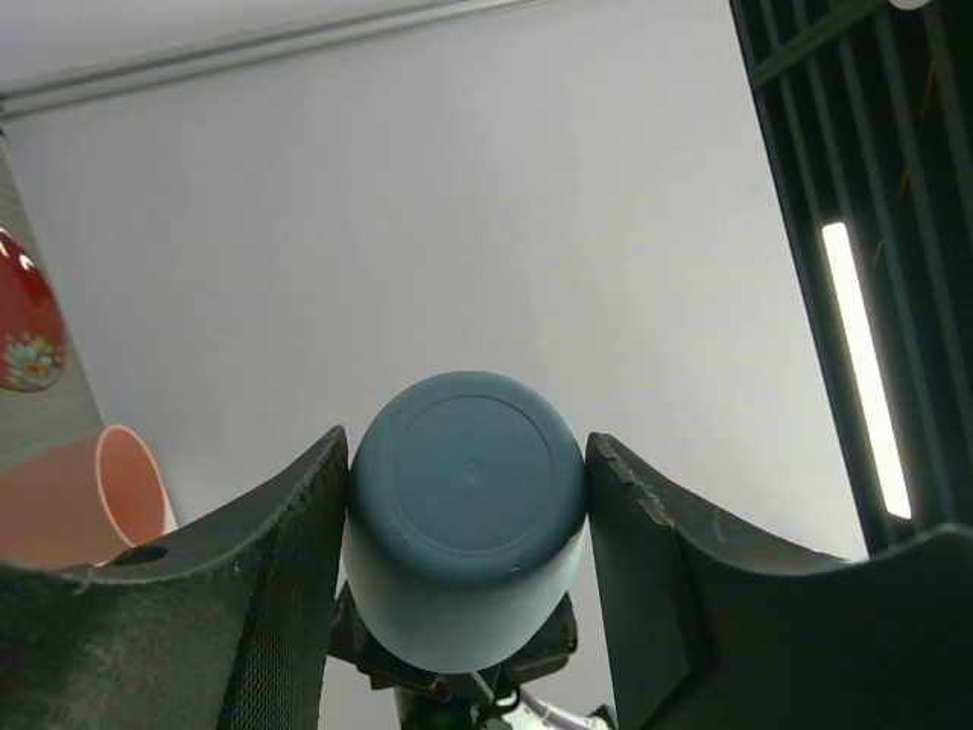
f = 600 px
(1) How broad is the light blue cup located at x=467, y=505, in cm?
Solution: around 5.1 centimetres
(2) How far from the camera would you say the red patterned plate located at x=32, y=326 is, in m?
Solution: around 0.492 metres
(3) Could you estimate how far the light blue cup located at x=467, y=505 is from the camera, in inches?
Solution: around 5.1 inches
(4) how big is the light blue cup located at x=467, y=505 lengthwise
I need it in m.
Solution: around 0.080 metres
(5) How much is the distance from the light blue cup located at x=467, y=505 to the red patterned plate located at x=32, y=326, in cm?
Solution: around 52.5 centimetres
